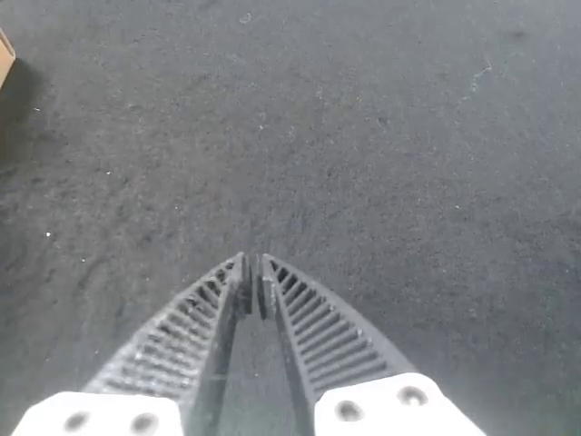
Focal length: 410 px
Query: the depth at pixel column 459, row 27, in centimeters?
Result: Roughly 29.6 centimetres.
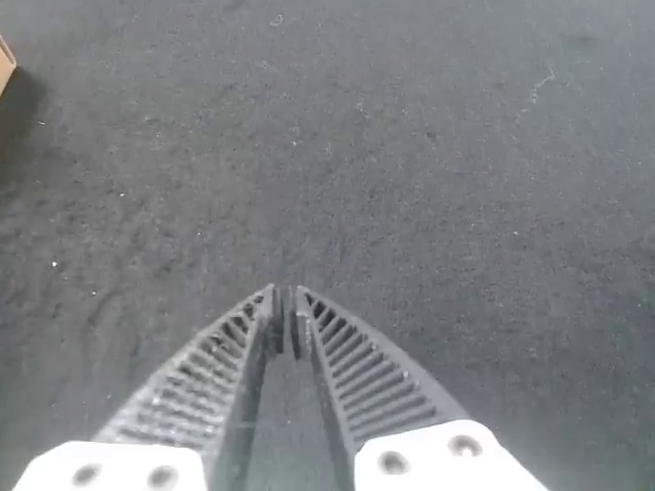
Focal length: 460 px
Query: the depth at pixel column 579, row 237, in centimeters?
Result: Roughly 22.6 centimetres.
